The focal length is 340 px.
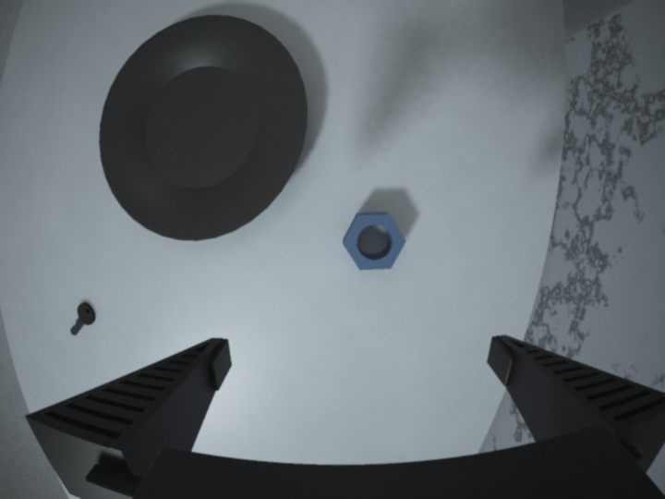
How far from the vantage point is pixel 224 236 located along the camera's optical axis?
214 millimetres

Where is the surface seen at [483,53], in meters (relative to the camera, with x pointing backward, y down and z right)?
(-0.184, -0.131, 0.101)

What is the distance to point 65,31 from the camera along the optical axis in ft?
0.60

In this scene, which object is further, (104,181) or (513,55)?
(104,181)

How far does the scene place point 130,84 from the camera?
0.596 feet

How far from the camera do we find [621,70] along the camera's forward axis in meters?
0.34

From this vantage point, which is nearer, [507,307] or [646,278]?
[507,307]

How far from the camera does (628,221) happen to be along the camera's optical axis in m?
0.35

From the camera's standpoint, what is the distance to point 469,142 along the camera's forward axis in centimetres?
19.6

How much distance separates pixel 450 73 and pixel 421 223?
0.10 m

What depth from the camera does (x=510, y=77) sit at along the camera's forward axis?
0.19m

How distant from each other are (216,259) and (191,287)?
1.17 inches

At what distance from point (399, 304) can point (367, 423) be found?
10.3cm

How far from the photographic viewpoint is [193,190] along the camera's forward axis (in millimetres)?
203

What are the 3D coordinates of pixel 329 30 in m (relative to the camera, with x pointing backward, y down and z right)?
(-0.185, -0.140, -0.002)

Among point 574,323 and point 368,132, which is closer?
point 368,132

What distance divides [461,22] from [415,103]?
71 millimetres

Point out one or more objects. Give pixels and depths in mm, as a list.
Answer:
- key (83, 317): 228 mm
- plate (203, 127): 196 mm
- nut (380, 257): 199 mm
